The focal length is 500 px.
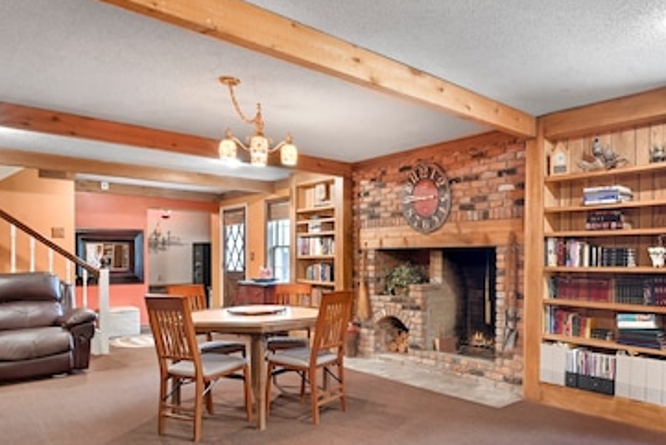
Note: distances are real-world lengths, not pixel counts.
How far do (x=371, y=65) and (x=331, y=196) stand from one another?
13.0ft

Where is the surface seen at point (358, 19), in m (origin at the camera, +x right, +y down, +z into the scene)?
(0.15, -1.00, 2.55)

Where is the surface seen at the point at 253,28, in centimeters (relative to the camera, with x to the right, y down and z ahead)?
(-33, -89, 248)

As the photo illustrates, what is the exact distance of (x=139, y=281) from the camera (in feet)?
30.8

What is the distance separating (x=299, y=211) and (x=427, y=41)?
483 centimetres

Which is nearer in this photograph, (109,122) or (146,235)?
(109,122)

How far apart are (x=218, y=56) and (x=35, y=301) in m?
3.83

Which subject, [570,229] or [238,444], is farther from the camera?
[570,229]

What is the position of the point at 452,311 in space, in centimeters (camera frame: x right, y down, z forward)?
(135, 98, 531)

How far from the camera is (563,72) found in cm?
298

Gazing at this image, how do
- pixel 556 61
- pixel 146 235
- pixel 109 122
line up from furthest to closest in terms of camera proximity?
pixel 146 235, pixel 109 122, pixel 556 61

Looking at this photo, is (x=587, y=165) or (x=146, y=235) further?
(x=146, y=235)

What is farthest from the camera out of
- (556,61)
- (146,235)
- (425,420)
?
(146,235)

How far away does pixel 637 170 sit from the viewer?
3.27 m

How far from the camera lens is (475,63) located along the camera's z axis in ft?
9.72

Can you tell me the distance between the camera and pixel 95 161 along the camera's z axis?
274 inches

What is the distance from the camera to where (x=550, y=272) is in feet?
12.8

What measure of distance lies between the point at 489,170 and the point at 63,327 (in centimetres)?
449

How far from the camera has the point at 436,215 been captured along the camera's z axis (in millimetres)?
5120

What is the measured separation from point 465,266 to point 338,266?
1.66m

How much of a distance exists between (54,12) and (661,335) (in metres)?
4.11

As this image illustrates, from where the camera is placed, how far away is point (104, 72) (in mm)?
3673

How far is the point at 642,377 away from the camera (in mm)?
3134
